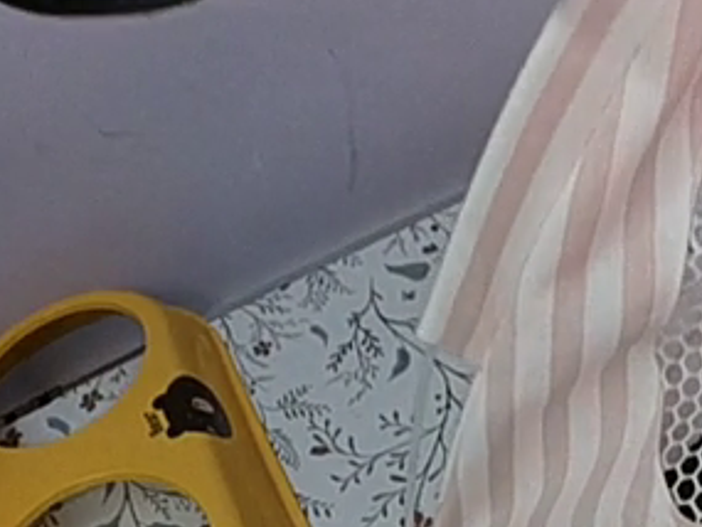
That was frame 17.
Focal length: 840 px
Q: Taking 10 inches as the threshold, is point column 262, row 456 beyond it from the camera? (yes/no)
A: Yes
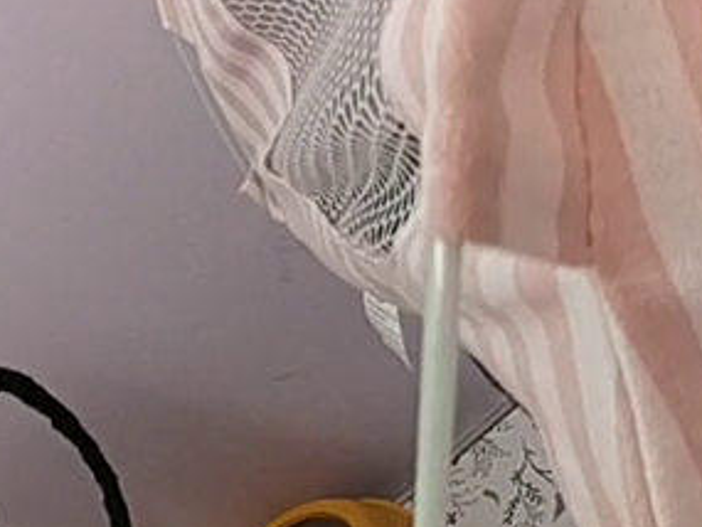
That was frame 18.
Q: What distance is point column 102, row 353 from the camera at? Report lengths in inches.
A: 25
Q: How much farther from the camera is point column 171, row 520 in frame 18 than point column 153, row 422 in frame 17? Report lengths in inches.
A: 10
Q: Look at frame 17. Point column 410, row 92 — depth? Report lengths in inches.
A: 26
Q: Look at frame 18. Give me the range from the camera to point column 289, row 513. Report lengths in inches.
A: 27
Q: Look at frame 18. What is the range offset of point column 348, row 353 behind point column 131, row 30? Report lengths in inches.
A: 5
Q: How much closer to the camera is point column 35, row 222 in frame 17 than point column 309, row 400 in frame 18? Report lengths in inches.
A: 6
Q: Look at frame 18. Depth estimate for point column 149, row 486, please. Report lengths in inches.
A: 27
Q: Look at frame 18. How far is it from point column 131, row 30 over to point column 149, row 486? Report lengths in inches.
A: 15
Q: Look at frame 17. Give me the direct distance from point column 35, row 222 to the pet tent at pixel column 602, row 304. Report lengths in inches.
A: 19
